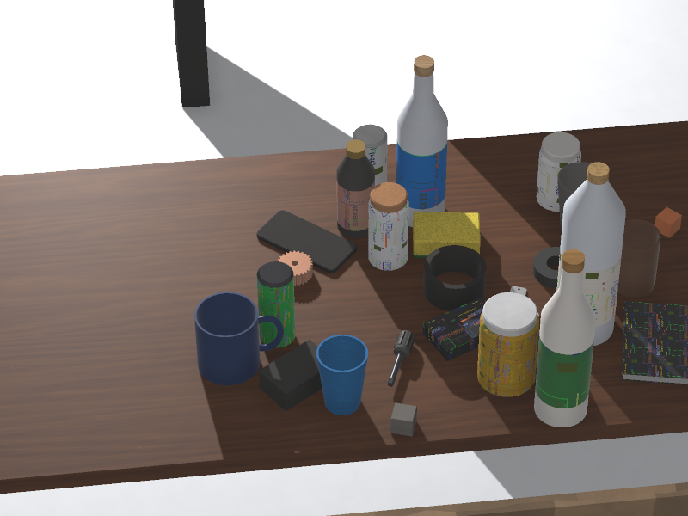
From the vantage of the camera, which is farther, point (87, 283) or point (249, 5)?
point (249, 5)

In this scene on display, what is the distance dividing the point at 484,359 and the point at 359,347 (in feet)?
0.589

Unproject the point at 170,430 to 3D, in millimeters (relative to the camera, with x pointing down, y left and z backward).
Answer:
(245, 246, -3386)

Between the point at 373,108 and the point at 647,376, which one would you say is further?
the point at 373,108

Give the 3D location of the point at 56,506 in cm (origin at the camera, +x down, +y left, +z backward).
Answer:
(43.1, 49.8, -412.5)

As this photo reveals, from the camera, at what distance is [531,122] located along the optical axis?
15.901ft

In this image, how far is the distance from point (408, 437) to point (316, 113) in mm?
1599

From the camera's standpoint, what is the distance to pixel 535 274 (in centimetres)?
359.9

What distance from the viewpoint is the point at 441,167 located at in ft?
11.853

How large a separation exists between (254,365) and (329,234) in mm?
307

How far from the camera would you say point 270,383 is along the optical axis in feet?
11.173

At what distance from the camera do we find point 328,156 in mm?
3802

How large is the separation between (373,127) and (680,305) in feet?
1.772

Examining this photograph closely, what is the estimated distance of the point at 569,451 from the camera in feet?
13.818

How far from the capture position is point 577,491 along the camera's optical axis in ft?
13.598

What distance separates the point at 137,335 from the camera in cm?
352.0

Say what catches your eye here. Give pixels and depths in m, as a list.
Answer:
- mug (230, 338): 3.380 m
- bottle (422, 144): 3.562 m
